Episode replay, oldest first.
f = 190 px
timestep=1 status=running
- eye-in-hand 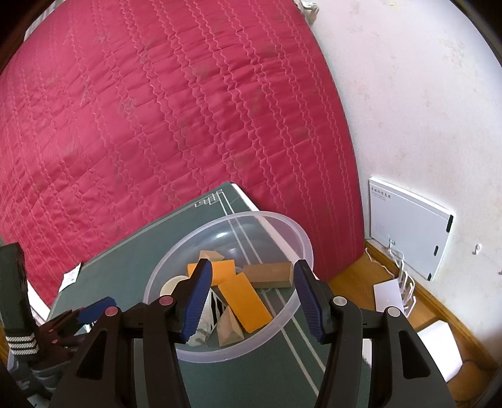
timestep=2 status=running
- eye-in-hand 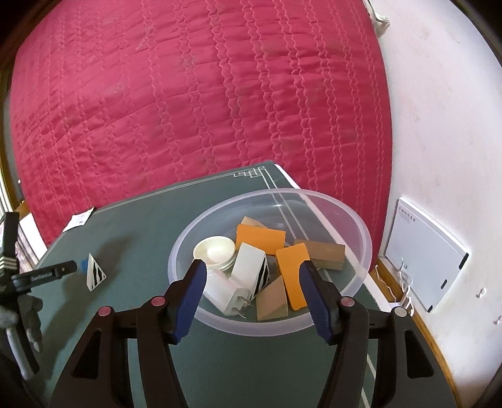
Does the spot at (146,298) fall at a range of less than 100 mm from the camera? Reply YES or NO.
NO

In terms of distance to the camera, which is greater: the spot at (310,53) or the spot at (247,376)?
the spot at (310,53)

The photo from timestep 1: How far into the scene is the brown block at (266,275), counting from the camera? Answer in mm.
about 209 mm

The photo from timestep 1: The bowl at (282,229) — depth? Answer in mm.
about 262 mm

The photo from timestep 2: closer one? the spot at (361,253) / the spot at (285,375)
the spot at (285,375)

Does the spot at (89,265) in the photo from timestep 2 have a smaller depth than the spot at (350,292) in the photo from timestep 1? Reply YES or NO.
YES

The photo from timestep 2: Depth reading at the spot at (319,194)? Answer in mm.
about 266 mm

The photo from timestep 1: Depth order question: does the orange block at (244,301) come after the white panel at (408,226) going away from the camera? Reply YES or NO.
NO

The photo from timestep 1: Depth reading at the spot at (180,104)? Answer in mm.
about 459 mm

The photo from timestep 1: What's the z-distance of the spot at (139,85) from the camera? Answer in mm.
about 398 mm

